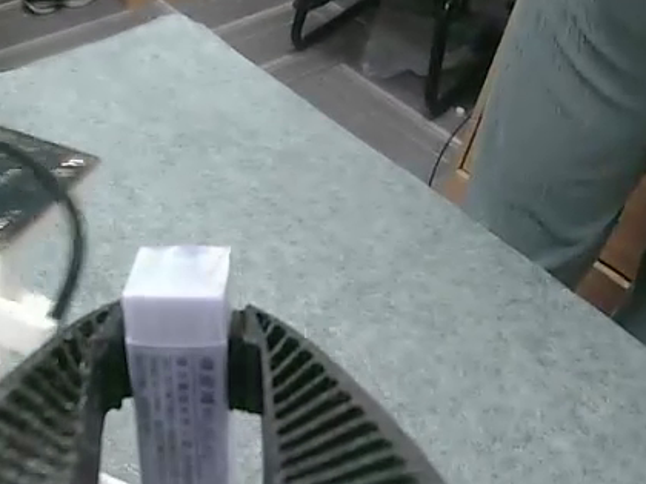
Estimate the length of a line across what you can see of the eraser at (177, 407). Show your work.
True span ≈ 1.7 cm
Edge pixels: (136, 408), (228, 407)
Apparent span = √((228 − 136)² + (408 − 407)²) = 92 px
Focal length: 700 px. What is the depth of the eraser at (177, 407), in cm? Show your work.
Depth = focal length × true span / apparent span = 700 × 1.7 / 92 = 12.9 cm
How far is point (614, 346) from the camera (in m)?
0.47
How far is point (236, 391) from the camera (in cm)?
12.8
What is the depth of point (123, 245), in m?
0.51
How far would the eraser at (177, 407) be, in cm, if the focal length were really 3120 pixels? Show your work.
Depth = focal length × true span / apparent span = 3120 × 1.7 / 92 = 57.7 cm
